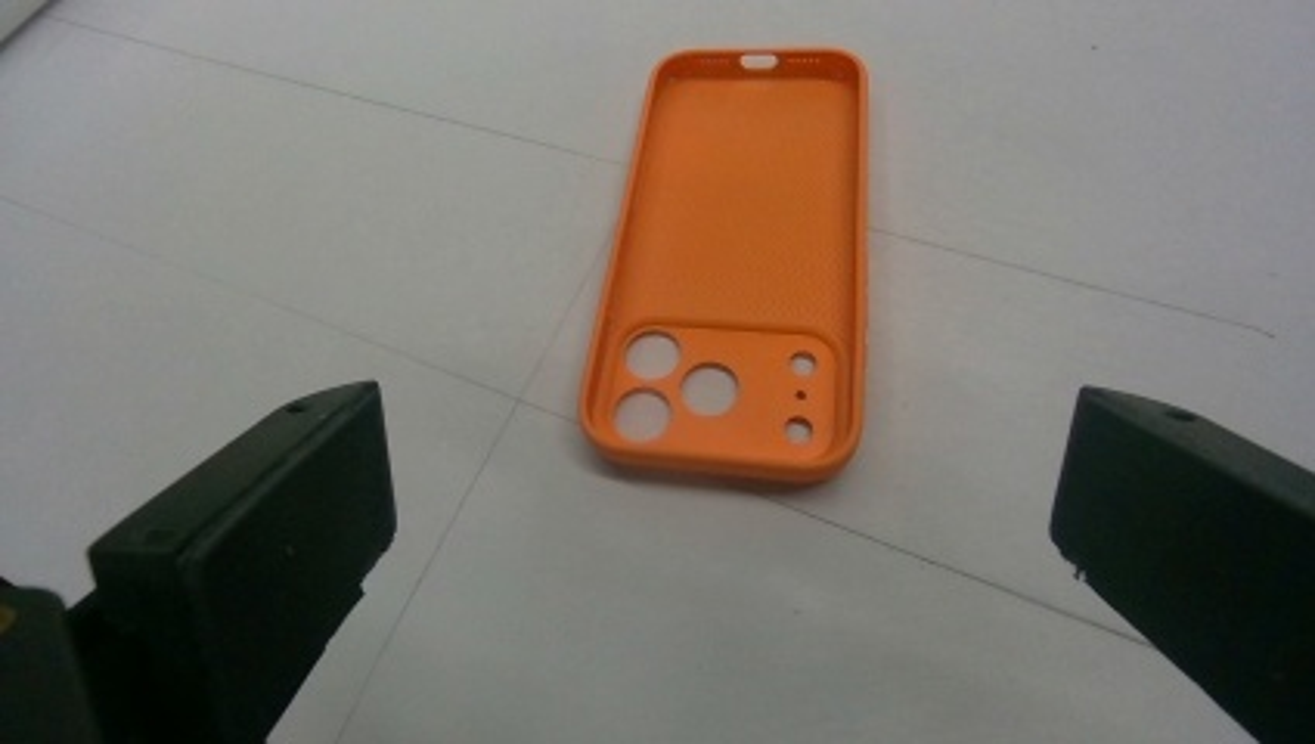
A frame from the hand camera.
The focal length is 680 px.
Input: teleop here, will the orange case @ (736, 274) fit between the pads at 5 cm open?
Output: no
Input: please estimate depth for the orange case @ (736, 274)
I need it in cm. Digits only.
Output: 20.9
